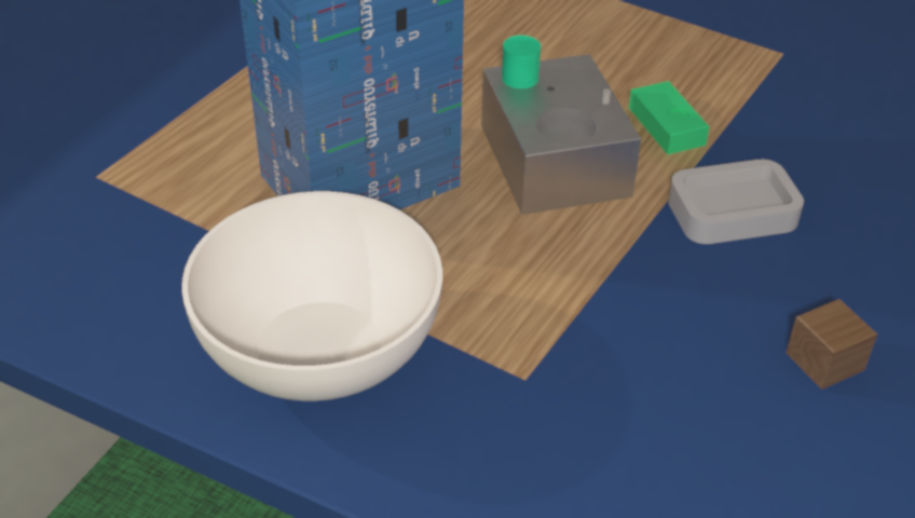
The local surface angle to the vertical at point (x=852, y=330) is 90°.
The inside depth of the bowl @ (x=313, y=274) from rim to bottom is 6.4 cm.
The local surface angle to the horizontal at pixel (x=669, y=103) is 1°.
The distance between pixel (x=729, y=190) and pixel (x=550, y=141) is 14.6 cm.
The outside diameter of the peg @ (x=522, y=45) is 2.9 cm.
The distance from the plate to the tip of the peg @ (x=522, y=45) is 2.9 cm.
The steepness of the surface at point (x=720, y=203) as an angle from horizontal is 0°.
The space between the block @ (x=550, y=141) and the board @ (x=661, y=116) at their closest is 3.7 cm.
